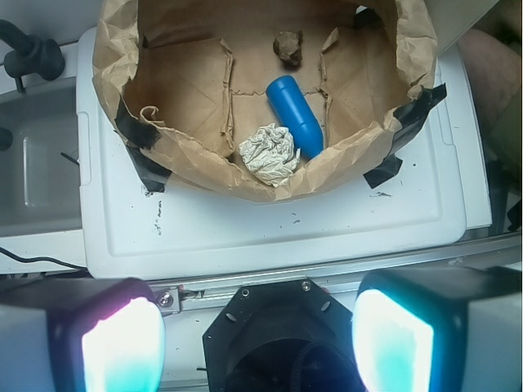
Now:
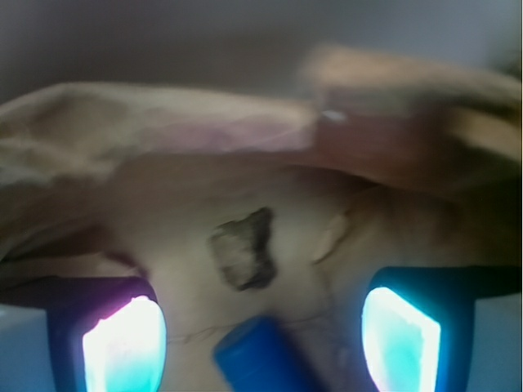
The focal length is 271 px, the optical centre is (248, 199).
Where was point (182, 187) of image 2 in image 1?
[261, 17]
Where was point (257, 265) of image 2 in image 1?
[299, 45]
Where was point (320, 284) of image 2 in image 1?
[323, 69]
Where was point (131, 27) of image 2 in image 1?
out of view
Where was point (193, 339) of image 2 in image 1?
[257, 91]
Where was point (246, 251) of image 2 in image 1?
[295, 39]
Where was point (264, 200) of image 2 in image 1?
[300, 30]
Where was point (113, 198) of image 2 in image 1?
[225, 16]
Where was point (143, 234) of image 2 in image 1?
[236, 40]
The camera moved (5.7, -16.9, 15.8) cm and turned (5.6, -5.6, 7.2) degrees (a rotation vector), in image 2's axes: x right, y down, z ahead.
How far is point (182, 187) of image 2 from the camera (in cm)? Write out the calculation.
Match in image 1: (261, 17)
Lens distortion: too large to triangulate
Depth by eye: about 15.1 cm
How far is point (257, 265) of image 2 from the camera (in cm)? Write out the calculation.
Match in image 1: (299, 45)
Lens distortion: small
With the camera's turn undone = (299, 45) rotated by (-5.6, 5.6, -7.2) degrees = (306, 69)
Disparity in y = 69 - 265 = -196 px
Pixels from centre = 69 - 199 = -130 px
Depth = (focal length * move down - pixels from centre * move ahead) / disparity = (271 * (-16.9) - (-130) * 15.8) / (-196) = (-4579.9 - (-2054)) / (-196) = -2525.9 / (-196) = 12.9 cm
